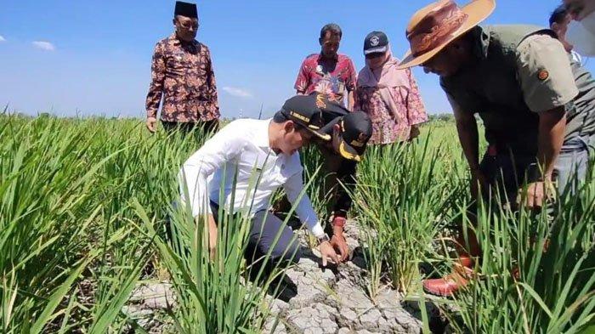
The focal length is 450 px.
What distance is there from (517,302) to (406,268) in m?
0.73

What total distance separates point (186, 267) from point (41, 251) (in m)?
0.38

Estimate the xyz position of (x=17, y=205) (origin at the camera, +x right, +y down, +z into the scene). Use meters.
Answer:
(-0.71, 0.10, 1.16)

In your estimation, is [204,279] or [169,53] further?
[169,53]

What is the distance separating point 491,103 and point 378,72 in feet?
4.27

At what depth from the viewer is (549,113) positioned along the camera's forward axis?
1.41m

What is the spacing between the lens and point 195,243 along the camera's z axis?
41.5 inches

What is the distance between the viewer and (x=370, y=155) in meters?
2.53

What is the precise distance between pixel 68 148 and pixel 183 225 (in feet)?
2.31

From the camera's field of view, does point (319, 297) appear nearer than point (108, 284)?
No

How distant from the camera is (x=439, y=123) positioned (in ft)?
38.2

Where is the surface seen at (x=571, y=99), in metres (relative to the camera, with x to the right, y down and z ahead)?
(0.84, -0.21, 1.39)

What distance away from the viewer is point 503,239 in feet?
3.93

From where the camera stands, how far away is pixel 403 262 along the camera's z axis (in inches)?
73.5

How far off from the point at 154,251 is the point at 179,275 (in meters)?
0.33

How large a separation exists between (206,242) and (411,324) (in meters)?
0.92

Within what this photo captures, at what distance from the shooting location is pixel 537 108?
4.66ft

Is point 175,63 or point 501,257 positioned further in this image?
point 175,63

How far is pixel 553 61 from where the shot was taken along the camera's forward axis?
137cm

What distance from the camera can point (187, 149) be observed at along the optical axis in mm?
2648

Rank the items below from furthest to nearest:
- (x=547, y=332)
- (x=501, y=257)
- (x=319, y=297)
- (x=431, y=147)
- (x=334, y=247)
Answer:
(x=431, y=147), (x=334, y=247), (x=319, y=297), (x=501, y=257), (x=547, y=332)

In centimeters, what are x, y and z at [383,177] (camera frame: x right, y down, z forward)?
(42, 5, 220)

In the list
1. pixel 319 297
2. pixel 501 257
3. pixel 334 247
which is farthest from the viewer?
pixel 334 247
